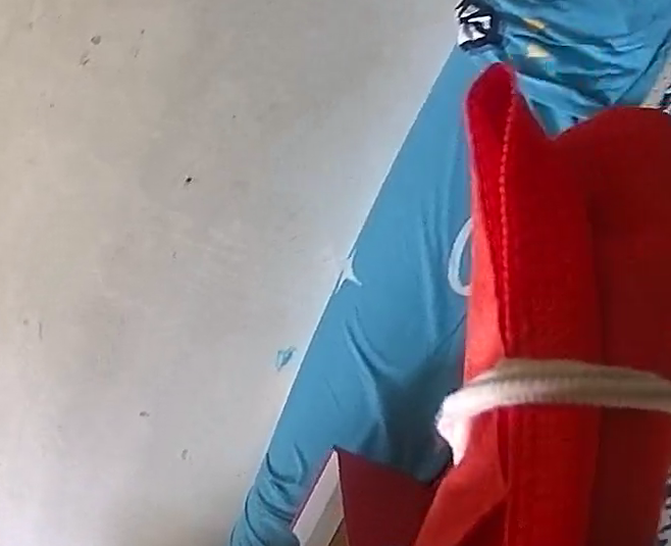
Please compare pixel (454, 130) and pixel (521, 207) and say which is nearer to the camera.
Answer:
pixel (521, 207)
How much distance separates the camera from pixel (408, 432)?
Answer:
69.5 cm
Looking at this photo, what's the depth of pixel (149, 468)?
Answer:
85.9 cm
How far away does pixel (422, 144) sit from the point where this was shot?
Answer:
66.6 cm
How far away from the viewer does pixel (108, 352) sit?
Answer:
81.9 cm
